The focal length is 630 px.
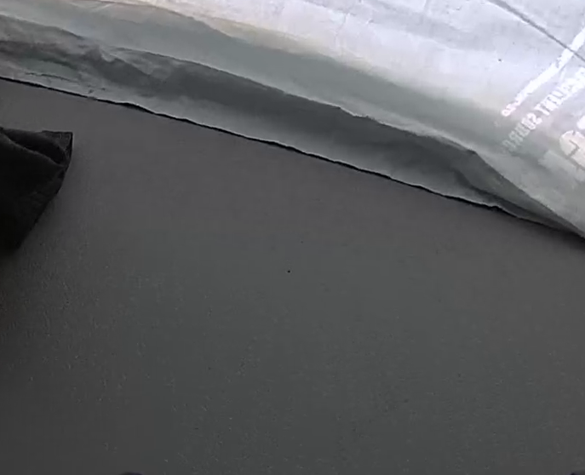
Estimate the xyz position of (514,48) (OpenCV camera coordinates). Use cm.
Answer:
(12.2, -11.0, 33.3)

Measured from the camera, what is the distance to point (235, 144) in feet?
1.28

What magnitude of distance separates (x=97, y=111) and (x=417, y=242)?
225mm

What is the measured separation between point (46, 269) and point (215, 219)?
0.09 metres

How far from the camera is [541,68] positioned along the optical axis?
1.089 ft

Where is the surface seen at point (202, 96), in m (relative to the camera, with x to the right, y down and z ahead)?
(-0.059, -0.092, 0.405)

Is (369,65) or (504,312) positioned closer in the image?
(504,312)

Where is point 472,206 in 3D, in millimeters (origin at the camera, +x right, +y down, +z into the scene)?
(107, -20, 371)

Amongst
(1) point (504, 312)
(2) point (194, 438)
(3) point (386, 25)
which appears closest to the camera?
(2) point (194, 438)

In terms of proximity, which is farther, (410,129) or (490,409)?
(410,129)

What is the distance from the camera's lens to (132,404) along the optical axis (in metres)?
0.26

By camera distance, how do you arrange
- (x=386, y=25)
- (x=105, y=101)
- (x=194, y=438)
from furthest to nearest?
1. (x=105, y=101)
2. (x=386, y=25)
3. (x=194, y=438)

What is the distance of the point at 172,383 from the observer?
0.27 metres

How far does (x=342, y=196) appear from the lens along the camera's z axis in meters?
0.36

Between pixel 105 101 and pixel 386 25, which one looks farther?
pixel 105 101

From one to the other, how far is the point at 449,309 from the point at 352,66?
0.17 m

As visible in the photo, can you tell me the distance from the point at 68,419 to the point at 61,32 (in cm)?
29.4

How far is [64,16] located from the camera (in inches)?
16.78

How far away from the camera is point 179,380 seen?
0.887ft

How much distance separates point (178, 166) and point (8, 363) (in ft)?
0.51

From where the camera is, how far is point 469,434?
26.3 centimetres

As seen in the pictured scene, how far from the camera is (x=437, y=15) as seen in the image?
1.119 feet

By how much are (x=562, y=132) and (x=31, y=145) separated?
0.953ft
